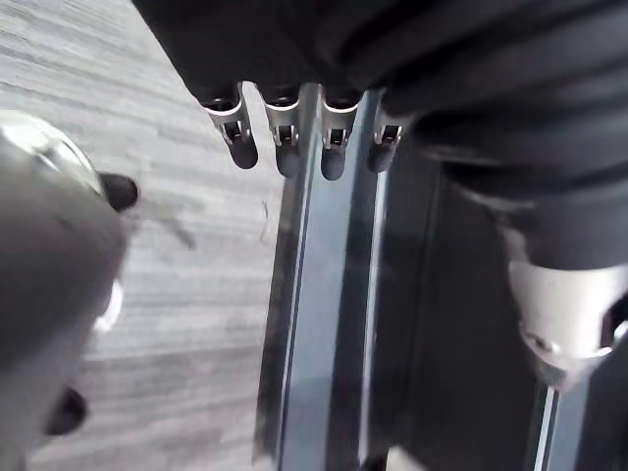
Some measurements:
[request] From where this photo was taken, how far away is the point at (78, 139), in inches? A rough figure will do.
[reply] 19 in
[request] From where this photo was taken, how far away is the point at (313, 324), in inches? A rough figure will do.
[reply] 23 in
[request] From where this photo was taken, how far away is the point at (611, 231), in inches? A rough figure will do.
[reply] 3 in
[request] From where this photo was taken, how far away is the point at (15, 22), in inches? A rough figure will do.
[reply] 17 in
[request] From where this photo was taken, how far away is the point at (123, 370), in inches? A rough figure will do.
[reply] 22 in
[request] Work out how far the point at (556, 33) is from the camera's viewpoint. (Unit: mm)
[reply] 44 mm
